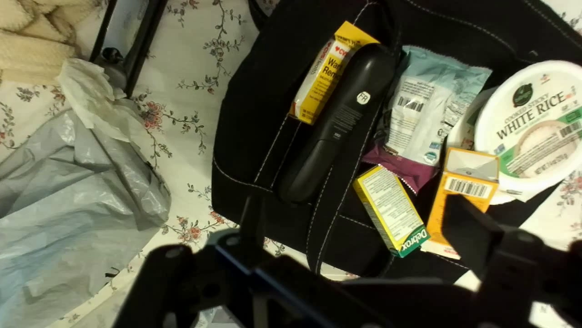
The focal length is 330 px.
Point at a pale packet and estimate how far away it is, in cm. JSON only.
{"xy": [423, 105], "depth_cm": 32.8}
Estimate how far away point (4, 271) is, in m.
0.31
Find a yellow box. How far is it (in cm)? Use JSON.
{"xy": [320, 77], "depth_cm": 34.1}
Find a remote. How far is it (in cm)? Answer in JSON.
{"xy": [338, 119], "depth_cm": 33.8}
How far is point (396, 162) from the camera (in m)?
0.36
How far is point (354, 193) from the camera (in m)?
0.40
